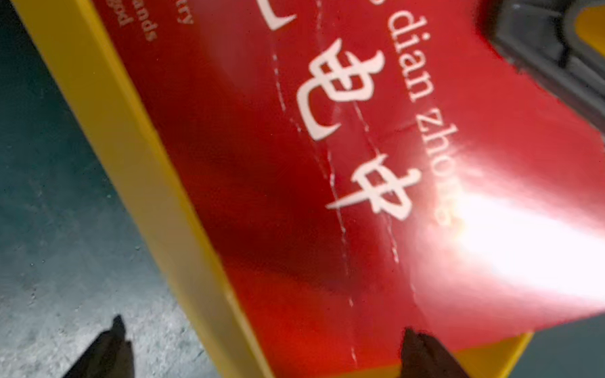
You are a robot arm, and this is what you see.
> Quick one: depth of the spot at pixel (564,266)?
11cm
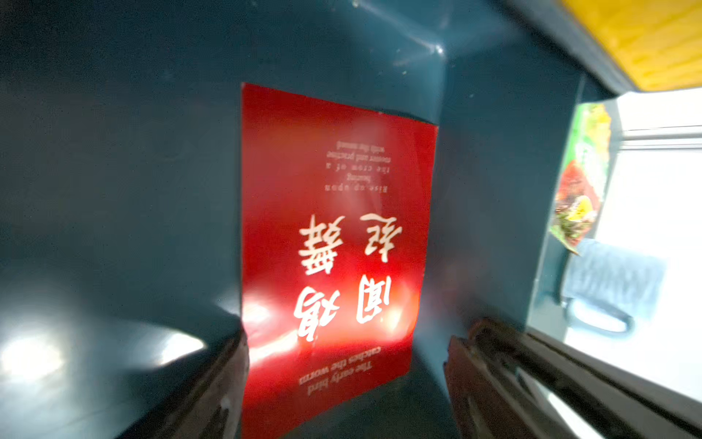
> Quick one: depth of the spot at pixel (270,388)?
10cm
